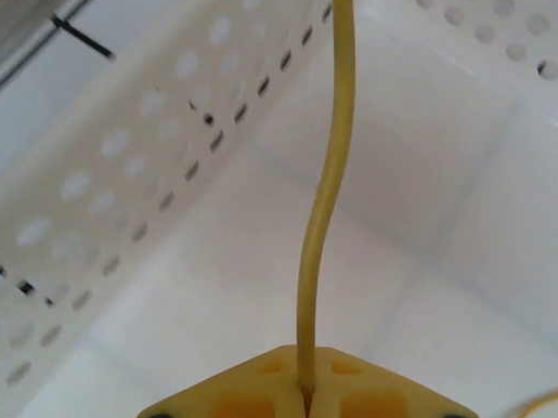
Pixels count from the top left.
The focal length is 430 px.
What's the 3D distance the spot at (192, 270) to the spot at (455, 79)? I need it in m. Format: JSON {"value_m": 0.14}
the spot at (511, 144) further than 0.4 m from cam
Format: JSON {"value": false}
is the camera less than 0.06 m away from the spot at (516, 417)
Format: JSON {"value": false}
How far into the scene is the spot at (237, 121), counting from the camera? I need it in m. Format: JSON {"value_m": 0.17}
